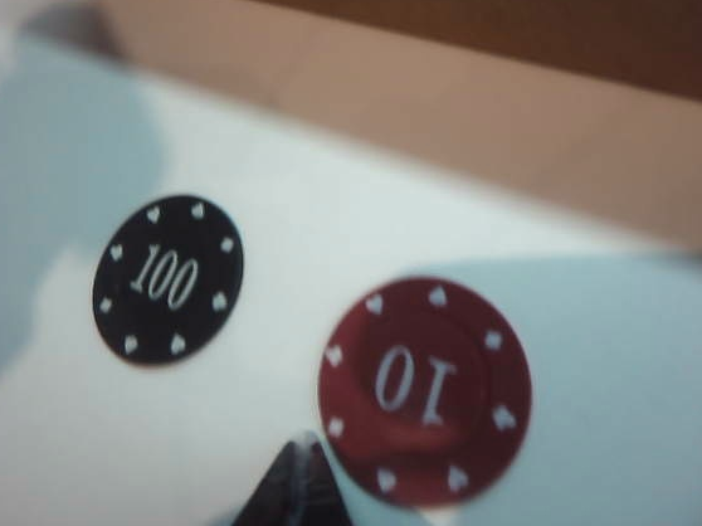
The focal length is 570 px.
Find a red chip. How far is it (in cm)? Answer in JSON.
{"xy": [427, 381], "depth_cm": 10.4}
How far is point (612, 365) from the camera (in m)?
0.096
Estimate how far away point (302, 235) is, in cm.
12.3
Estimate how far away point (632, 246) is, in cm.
10.0
